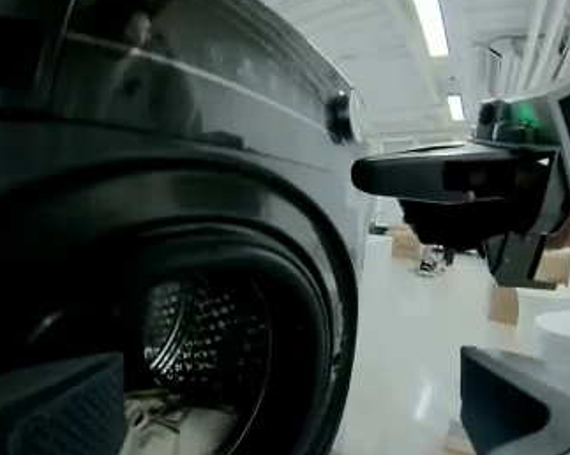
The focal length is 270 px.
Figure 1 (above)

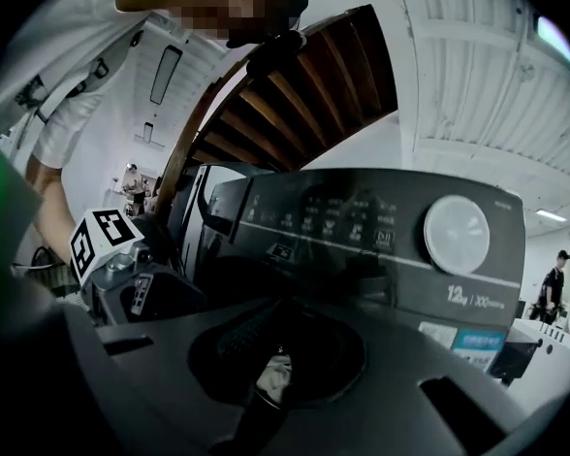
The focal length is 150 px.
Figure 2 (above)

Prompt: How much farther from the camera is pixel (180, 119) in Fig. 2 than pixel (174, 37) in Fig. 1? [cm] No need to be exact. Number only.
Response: 212

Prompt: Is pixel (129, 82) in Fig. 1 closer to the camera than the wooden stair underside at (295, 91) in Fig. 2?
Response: Yes.

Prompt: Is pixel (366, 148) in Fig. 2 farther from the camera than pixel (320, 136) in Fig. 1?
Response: Yes.

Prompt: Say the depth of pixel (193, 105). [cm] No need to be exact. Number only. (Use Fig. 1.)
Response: 14

